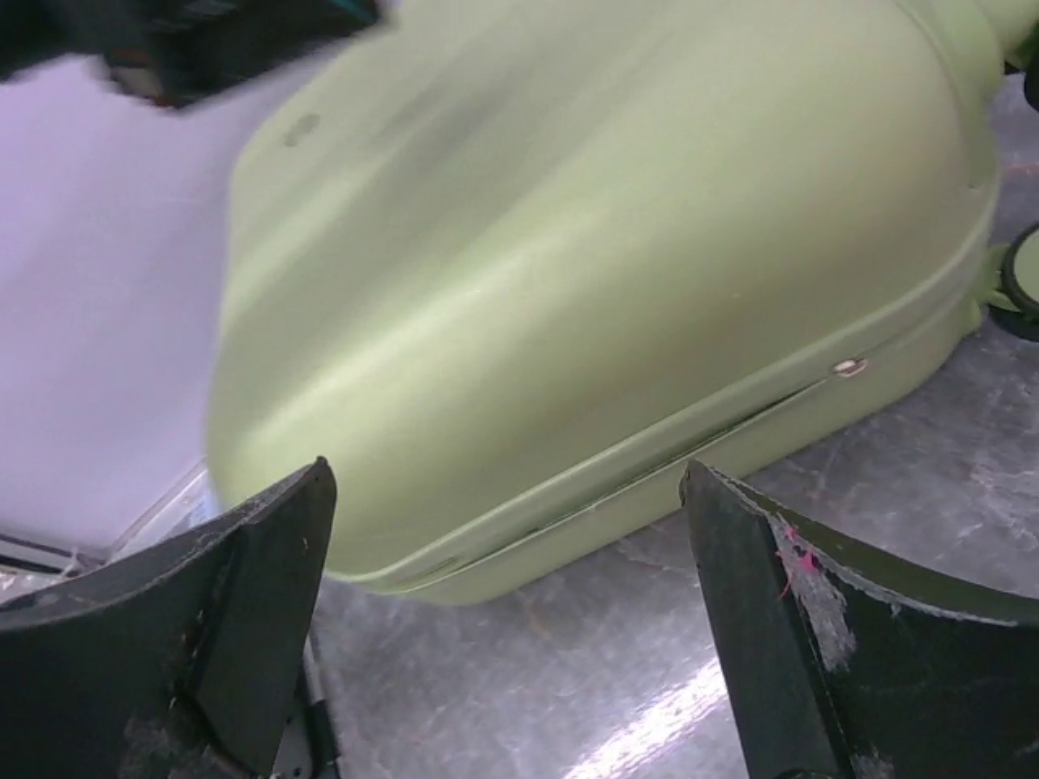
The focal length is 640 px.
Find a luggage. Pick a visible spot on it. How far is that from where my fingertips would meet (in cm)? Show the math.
Where the fingertips would meet: at (508, 480), depth: about 14.9 cm
Luggage: at (617, 244), depth: about 22.7 cm
Forward = object depth - fingertip depth = 22.7 - 14.9 = 7.8 cm
Right of the fingertips: about 3.8 cm
Down from the fingertips: about -7.3 cm
Total distance = sqrt(forward^2 + right^2 + down^2) = sqrt(7.8^2 + 3.8^2 + (-7.3)^2) = 11.3 cm
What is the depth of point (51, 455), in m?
0.672
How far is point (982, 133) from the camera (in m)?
0.231
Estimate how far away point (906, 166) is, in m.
0.214
